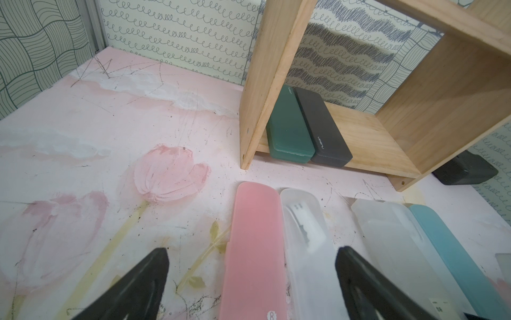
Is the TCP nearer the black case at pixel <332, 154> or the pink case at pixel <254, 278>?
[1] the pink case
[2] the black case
[1]
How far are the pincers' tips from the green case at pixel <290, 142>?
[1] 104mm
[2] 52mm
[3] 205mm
[3]
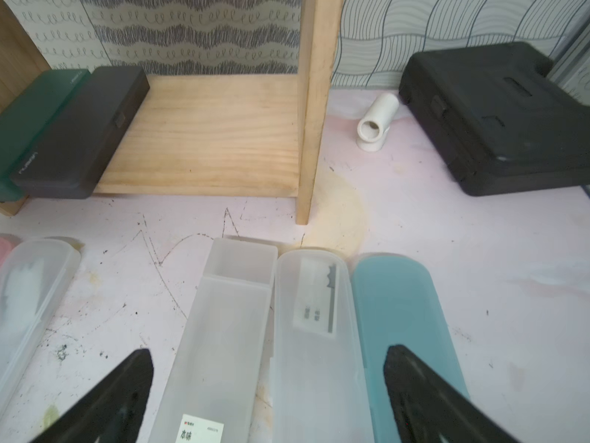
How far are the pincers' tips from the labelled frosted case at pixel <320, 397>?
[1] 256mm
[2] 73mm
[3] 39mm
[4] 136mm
[4]
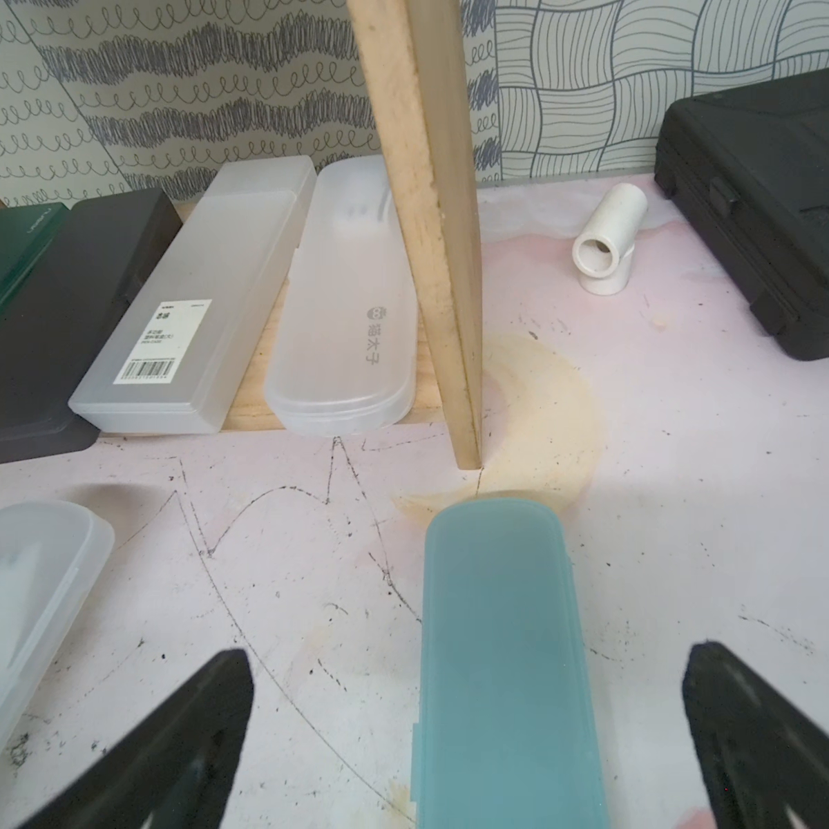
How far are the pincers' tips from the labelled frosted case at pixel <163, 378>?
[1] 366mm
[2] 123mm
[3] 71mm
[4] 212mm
[4]
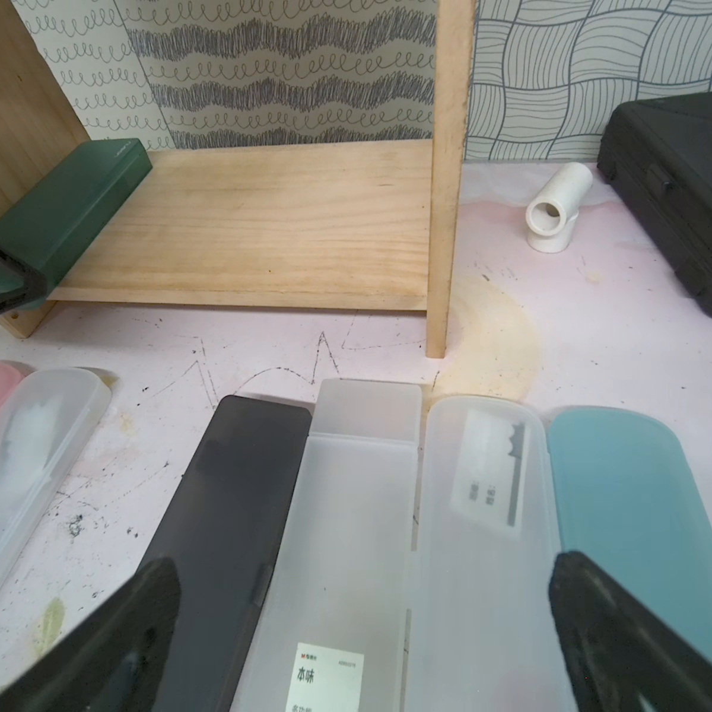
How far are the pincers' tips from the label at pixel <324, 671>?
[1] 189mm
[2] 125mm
[2]
